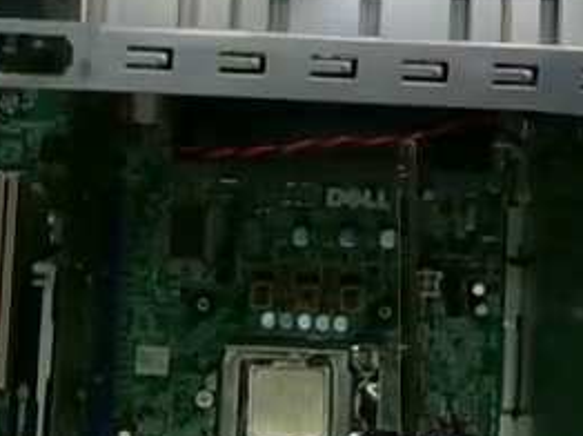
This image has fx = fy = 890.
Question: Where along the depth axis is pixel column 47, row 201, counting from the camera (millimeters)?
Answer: 367 mm

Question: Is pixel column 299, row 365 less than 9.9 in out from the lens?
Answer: no

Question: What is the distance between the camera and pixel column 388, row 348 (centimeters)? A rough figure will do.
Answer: 37 cm

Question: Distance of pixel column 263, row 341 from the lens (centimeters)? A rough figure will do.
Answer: 37 cm

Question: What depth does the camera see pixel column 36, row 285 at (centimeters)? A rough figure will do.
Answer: 30 cm

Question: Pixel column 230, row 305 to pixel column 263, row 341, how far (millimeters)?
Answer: 20 mm

